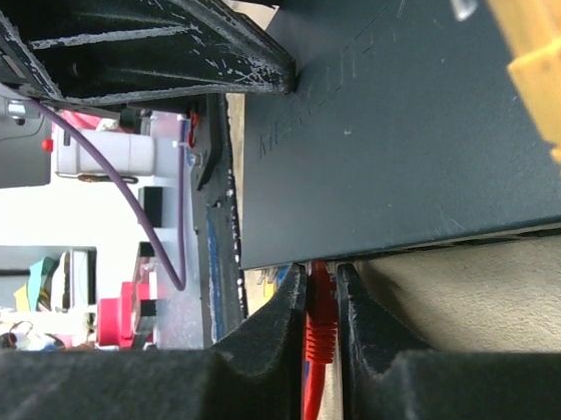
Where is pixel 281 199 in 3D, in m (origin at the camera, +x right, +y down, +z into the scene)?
(0.001, -0.004, 0.160)

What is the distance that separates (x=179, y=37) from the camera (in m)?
0.147

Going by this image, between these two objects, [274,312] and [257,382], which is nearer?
[257,382]

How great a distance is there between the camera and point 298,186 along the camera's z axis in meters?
0.145

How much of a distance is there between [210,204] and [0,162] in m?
1.114

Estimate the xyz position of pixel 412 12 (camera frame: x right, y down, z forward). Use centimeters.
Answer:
(2.8, -4.2, 9.1)

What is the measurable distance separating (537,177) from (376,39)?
58 mm

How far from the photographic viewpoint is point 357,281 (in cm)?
12.1

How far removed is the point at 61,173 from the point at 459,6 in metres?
0.818

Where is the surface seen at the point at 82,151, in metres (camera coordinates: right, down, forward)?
(-0.337, -0.100, 0.789)

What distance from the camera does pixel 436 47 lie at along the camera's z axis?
0.273 feet

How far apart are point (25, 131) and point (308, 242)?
132.1 centimetres

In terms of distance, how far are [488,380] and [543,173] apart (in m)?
0.041

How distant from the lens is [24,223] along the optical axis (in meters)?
2.576

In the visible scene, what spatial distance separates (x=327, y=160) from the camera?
126mm

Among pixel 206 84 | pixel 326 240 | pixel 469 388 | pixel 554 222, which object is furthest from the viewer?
pixel 206 84

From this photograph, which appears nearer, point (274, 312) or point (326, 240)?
point (274, 312)

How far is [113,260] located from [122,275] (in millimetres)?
104

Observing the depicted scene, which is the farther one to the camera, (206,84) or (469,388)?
(206,84)

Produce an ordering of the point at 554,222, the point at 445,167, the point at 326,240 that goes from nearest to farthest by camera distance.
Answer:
the point at 554,222 < the point at 445,167 < the point at 326,240

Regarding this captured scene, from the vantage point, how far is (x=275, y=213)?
16.4cm

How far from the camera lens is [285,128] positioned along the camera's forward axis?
15.9 centimetres

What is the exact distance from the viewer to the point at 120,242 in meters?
2.711
